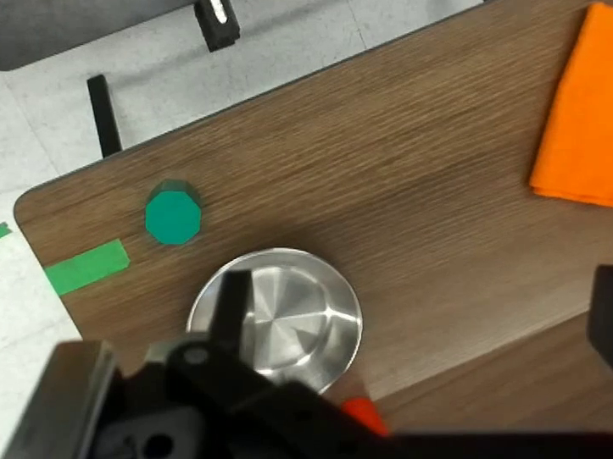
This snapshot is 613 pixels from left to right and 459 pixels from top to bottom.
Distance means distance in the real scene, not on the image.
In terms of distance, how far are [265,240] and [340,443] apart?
1.343 ft

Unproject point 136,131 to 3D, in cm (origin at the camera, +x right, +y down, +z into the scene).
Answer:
(-30.9, -17.9, 113.9)

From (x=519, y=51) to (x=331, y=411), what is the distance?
1.484 feet

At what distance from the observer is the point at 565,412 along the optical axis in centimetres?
59.1

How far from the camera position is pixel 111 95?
1.112 m

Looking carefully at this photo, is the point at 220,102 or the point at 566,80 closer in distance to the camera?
the point at 566,80

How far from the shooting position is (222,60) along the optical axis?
1.122 metres

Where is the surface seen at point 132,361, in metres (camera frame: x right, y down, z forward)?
(-0.139, 0.105, 0.500)

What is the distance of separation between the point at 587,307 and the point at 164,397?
530mm

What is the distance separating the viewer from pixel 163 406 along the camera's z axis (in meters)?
0.110

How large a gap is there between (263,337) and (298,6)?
77.3 cm

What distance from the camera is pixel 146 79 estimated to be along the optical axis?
3.654 feet

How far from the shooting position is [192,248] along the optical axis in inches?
19.06

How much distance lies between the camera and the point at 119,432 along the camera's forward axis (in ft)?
0.344

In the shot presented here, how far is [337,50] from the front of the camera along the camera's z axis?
3.756 feet

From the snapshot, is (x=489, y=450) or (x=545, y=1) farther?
(x=545, y=1)

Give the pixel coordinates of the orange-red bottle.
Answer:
[367,414]

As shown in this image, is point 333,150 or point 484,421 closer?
point 333,150
